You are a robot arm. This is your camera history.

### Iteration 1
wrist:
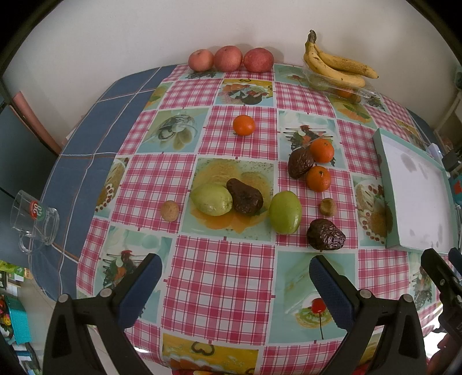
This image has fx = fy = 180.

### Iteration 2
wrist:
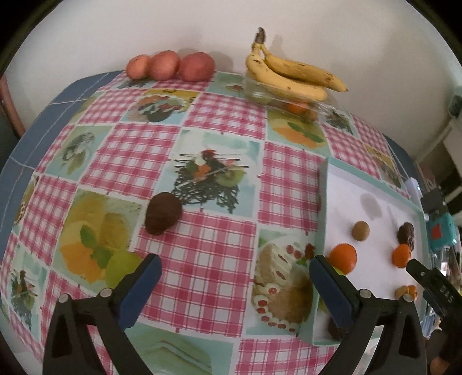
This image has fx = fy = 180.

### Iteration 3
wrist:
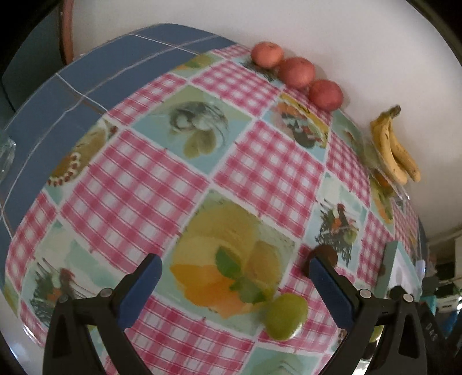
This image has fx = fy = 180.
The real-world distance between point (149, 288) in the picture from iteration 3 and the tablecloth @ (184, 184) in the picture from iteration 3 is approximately 10.8 cm.
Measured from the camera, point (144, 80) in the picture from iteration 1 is 39.3 cm away.
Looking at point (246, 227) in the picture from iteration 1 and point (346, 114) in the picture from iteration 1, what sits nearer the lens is point (246, 227) in the picture from iteration 1.
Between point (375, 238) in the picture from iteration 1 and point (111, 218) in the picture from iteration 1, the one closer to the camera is point (375, 238) in the picture from iteration 1.
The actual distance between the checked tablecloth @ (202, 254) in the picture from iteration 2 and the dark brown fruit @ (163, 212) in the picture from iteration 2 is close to 5.5 cm.
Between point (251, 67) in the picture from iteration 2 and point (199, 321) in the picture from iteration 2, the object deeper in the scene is point (251, 67) in the picture from iteration 2.
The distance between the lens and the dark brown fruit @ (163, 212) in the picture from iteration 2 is 15.5 cm.
